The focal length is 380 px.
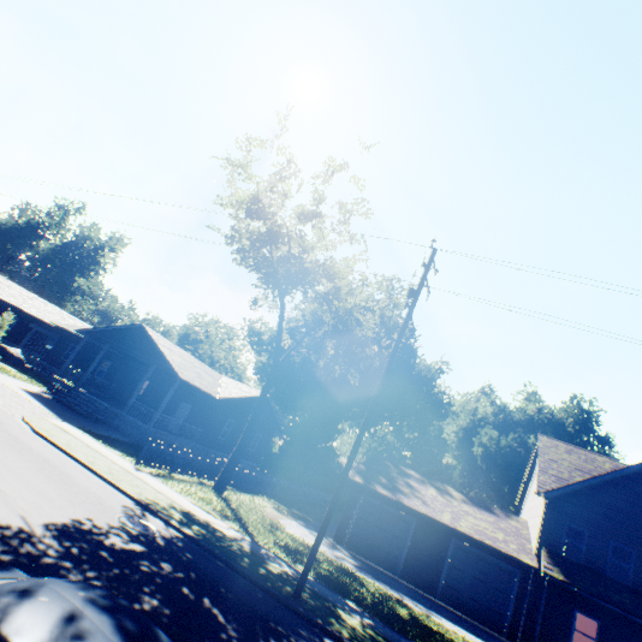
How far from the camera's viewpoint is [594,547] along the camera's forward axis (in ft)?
62.2

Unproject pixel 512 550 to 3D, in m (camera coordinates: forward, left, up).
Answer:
(19.43, -9.77, -11.59)

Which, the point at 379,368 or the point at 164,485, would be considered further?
the point at 379,368

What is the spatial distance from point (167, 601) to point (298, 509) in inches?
893

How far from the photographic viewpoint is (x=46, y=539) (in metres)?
8.06

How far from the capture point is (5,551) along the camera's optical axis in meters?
7.04

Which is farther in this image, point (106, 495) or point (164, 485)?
point (164, 485)

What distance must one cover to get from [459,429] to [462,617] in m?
41.0

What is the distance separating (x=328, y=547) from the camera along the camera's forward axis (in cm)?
2031

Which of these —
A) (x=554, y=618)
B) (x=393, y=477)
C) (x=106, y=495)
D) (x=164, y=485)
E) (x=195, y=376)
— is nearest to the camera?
(x=106, y=495)

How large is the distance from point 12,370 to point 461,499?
33.1m

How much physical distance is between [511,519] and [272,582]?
18.9 m

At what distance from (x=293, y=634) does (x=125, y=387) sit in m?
28.9

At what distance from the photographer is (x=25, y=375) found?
30.8m

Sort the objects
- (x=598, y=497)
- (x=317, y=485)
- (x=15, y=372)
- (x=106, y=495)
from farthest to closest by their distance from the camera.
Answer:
(x=317, y=485)
(x=15, y=372)
(x=598, y=497)
(x=106, y=495)

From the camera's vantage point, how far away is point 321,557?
17.5 metres

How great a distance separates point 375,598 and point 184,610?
9814 millimetres

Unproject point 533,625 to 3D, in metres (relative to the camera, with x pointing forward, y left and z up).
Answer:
(18.46, -10.22, -14.58)

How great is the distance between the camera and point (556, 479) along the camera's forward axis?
2169cm

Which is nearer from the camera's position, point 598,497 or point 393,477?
point 598,497

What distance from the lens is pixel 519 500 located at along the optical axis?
29.0 metres

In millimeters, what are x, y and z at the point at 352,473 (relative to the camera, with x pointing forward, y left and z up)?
(23803, -2036, -9278)

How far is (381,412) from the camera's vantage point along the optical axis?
2341 inches
